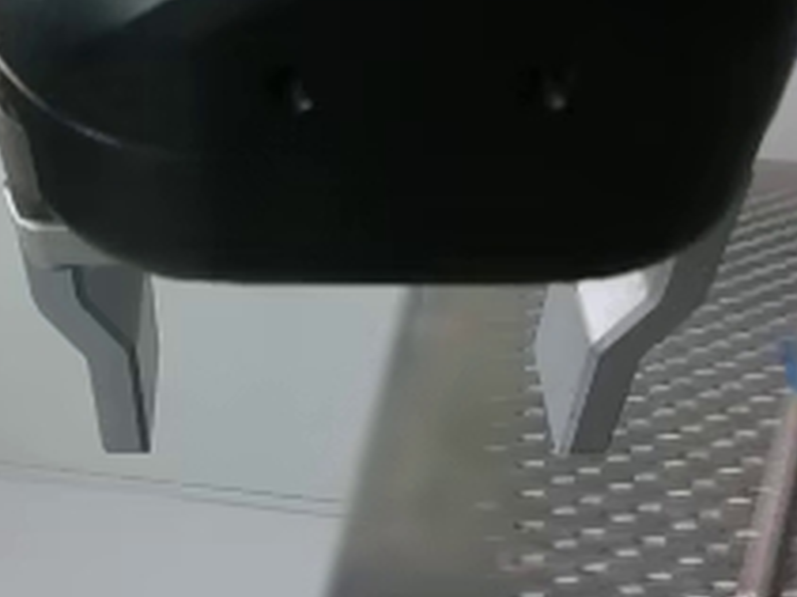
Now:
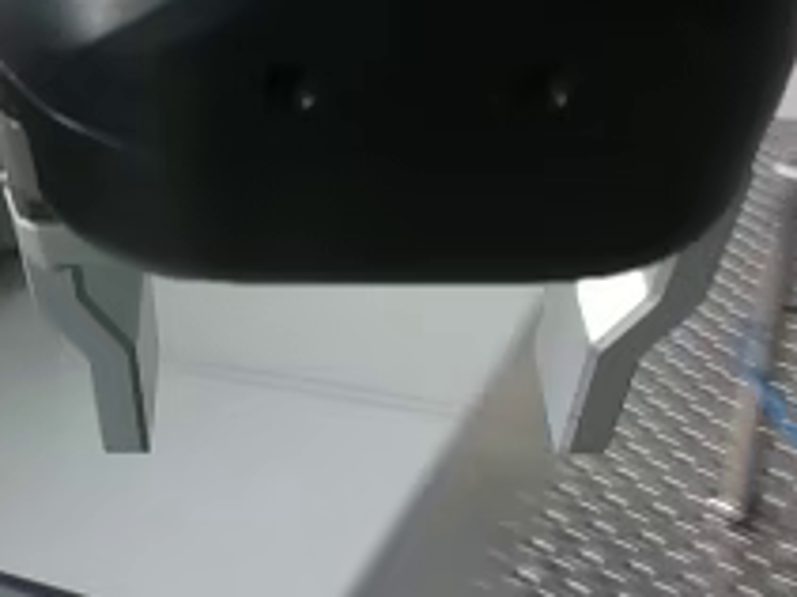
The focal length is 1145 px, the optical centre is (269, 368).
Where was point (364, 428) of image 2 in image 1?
[96, 509]
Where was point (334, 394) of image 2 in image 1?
[58, 473]
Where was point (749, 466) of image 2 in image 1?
[783, 551]
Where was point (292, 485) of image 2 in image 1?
[18, 582]
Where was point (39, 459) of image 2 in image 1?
out of view
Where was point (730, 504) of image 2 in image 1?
out of view
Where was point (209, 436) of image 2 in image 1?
out of view
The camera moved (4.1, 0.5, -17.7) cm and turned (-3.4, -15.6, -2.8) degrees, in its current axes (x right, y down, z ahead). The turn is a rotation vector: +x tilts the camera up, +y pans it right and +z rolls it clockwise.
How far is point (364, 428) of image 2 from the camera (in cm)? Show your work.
Same point in image 1: (96, 509)
Lens distortion: small
Without the rotation = (96, 509) rotated by (3.4, 15.6, 2.8) degrees = (405, 439)
Disparity in x = 405 - 364 = 41 px
Pixels from centre = 405 - 269 = 136 px
Depth = (focal length · move right - pixels from centre · move ahead) / disparity = (1145 · 4.1 - 136 · (-17.7)) / 41 = (4694.5 - (-2407.2)) / 41 = 7101.7 / 41 = 173.2 cm
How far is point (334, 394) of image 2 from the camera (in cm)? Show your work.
Same point in image 1: (58, 473)
Lens distortion: small
Without the rotation = (58, 473) rotated by (3.4, 15.6, 2.8) degrees = (369, 401)
Disparity in x = 369 - 334 = 35 px
Pixels from centre = 369 - 269 = 100 px
Depth = (focal length · move right - pixels from centre · move ahead) / disparity = (1145 · 4.1 - 100 · (-17.7)) / 35 = (4694.5 - (-1770)) / 35 = 6464.5 / 35 = 184.7 cm
